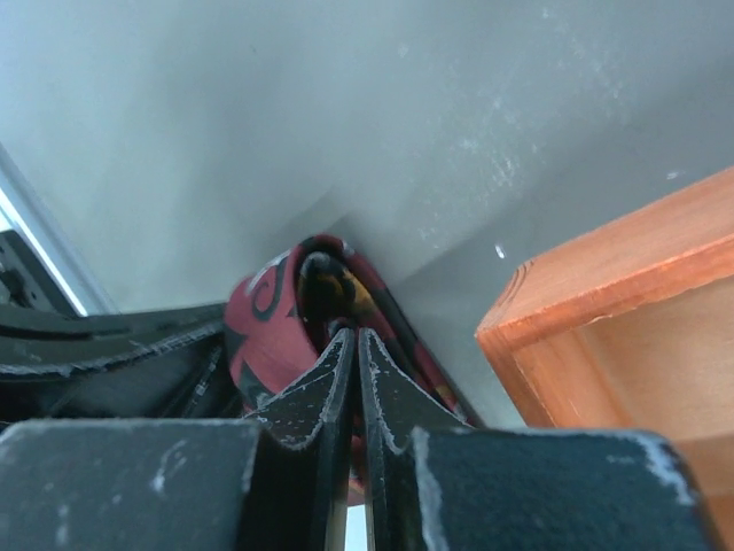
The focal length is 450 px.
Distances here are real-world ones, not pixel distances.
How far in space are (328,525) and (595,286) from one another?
0.210 ft

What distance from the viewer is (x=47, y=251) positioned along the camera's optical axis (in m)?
0.30

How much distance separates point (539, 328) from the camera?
0.09 m

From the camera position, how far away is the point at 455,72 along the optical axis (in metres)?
0.13

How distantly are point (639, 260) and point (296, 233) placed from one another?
127 millimetres

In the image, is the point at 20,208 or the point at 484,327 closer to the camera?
the point at 484,327

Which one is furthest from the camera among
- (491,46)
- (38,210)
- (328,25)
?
(38,210)

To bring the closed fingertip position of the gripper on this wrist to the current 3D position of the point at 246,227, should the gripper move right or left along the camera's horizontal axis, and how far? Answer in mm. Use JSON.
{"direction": "left", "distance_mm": 49}

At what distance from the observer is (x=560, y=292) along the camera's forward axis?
95mm

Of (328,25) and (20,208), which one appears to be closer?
(328,25)

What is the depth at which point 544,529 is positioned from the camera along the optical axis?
0.097 feet

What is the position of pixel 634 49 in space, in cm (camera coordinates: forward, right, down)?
(10.7, 6.4, -5.5)

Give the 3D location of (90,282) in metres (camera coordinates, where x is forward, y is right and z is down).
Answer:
(0.288, -0.179, 0.002)

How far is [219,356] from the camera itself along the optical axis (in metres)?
0.17

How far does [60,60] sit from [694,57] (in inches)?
10.33

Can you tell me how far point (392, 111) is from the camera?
0.469 ft

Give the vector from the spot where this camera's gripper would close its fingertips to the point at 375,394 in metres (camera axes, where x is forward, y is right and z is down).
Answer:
(-0.057, 0.005, 0.003)

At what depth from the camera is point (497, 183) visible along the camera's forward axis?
0.14m

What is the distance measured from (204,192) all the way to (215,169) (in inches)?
0.56

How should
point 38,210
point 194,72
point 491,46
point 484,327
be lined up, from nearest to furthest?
point 484,327, point 491,46, point 194,72, point 38,210

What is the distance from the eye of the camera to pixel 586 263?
103mm

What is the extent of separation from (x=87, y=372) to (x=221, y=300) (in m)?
0.10

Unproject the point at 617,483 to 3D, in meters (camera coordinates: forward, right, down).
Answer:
(0.031, 0.018, 0.014)

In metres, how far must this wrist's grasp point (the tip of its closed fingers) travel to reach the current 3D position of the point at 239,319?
0.04

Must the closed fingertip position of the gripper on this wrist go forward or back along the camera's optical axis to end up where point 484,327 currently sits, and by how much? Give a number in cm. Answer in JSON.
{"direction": "back", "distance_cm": 4.8}

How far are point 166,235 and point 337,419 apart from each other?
7.19 inches

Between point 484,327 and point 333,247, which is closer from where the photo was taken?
point 484,327
